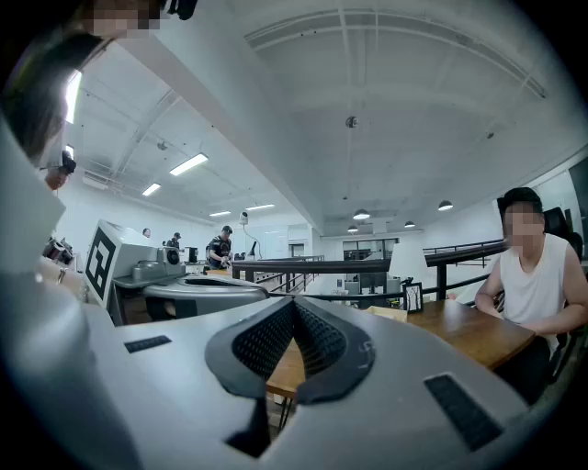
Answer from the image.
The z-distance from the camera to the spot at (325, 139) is 9.1 feet.
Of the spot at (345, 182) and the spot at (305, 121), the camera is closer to the spot at (305, 121).
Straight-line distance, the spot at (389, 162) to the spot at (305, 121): 8.8 feet.
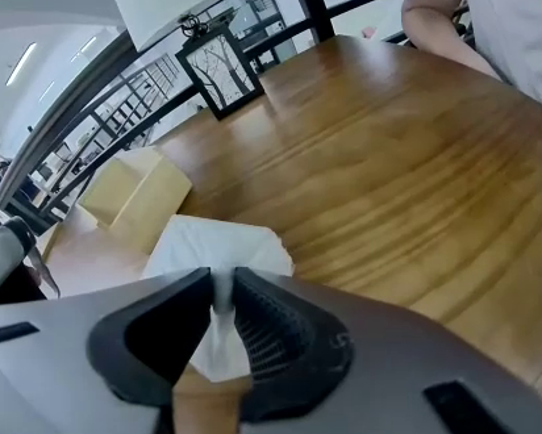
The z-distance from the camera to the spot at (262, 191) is 0.7 feet.
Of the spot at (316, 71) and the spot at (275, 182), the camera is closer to the spot at (275, 182).
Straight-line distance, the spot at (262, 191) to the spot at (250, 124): 0.5 feet.
